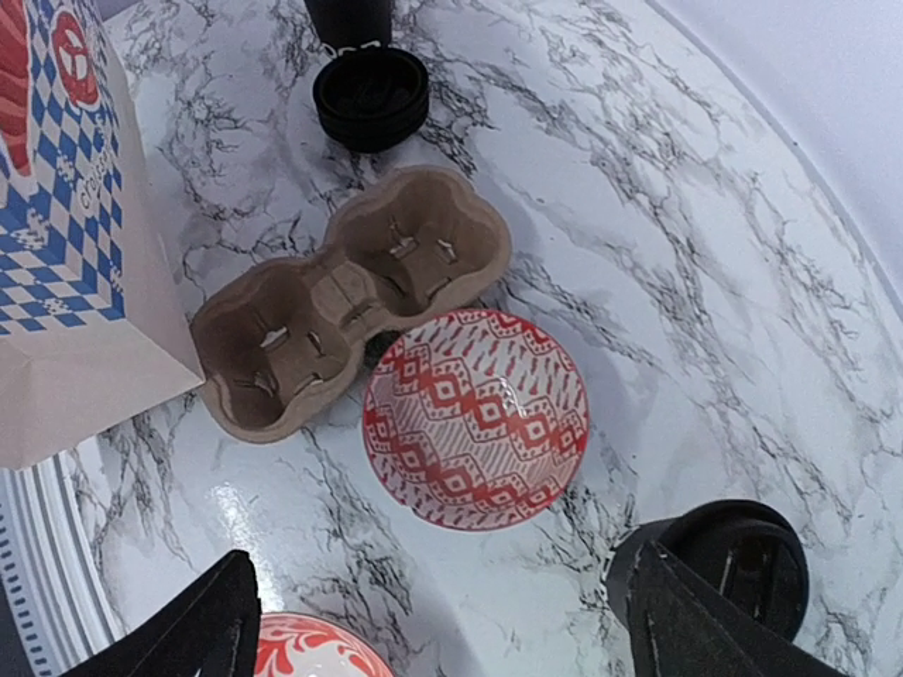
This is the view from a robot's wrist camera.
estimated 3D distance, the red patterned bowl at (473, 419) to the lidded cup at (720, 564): 168 millimeters
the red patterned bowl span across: 118 millimeters
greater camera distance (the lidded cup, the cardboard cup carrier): the cardboard cup carrier
